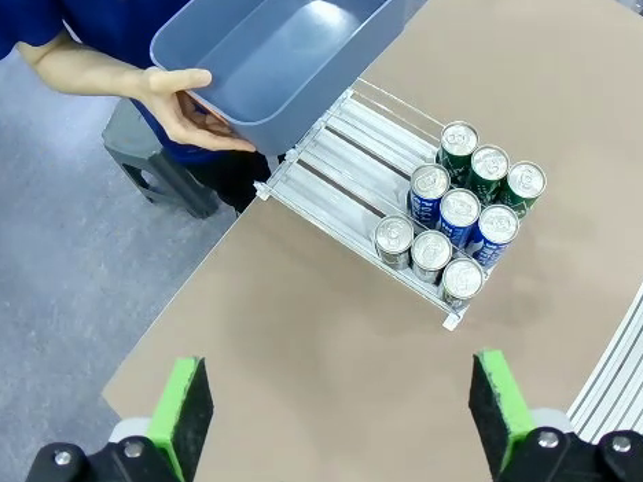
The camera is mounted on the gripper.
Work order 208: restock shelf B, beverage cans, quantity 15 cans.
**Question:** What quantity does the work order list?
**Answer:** The work order lists 15 cans.

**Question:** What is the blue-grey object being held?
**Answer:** A plastic bin

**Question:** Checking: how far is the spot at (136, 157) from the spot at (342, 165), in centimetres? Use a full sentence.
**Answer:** A string stretched from the spot at (136, 157) to the spot at (342, 165) would measure 89.9 cm.

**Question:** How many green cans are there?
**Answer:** Three

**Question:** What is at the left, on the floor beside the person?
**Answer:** A grey stool

